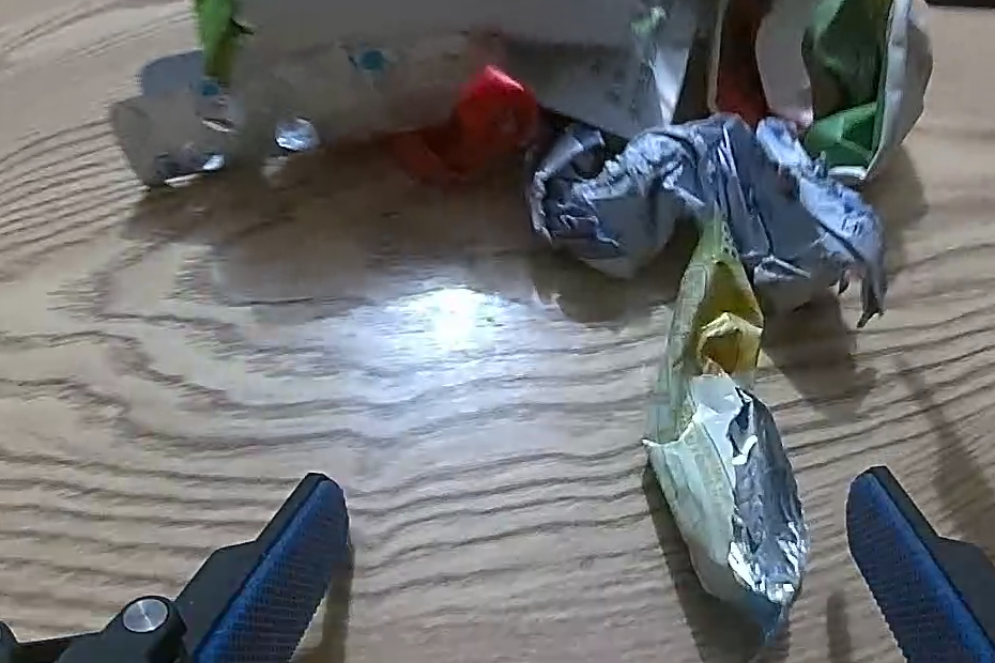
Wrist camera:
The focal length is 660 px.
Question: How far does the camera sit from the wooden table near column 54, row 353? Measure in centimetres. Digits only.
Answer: 12.5

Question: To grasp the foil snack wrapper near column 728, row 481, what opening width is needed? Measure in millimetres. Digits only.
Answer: 25

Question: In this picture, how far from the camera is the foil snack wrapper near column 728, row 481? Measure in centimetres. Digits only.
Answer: 11.3

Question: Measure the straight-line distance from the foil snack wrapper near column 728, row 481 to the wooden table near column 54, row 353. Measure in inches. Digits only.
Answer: 6.4

